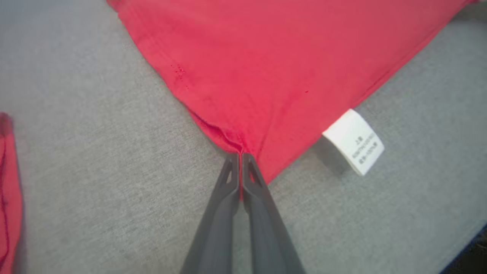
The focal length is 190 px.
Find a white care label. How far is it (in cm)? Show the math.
Pixel: (354, 141)
Edge pixels: (336, 120), (374, 162)
Apparent size = √((374 - 336)² + (162 - 120)²) = 57 px
Physical size ≈ 3.0 cm
Distance = focal length × physical size / apparent size = 190 × 3.0 / 57 = 10.0 cm
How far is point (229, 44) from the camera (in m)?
0.148
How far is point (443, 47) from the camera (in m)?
0.167
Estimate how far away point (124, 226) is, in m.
0.110
